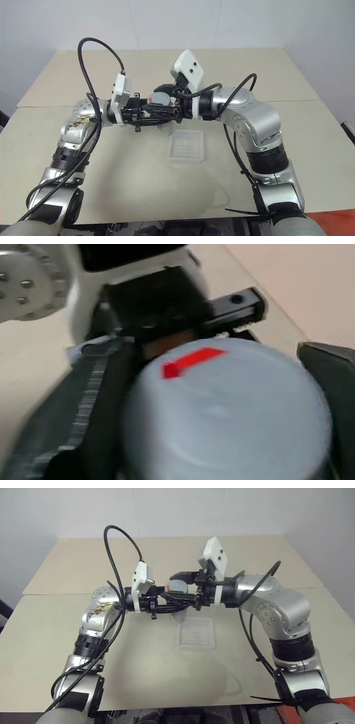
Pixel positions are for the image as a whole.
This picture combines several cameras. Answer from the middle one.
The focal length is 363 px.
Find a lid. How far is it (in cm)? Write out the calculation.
Location: (224, 418)
Edges: (127, 400), (328, 455)
Size in the image = sqrt((328 - 127)^2 + (455 - 400)^2) = 208 px
Physical size ≈ 4.5 cm
Depth = focal length * physical size / size in the image = 363 * 4.5 / 208 = 7.9 cm
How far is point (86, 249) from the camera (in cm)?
11.4
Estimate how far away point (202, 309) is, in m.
0.134
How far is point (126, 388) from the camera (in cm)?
8.9
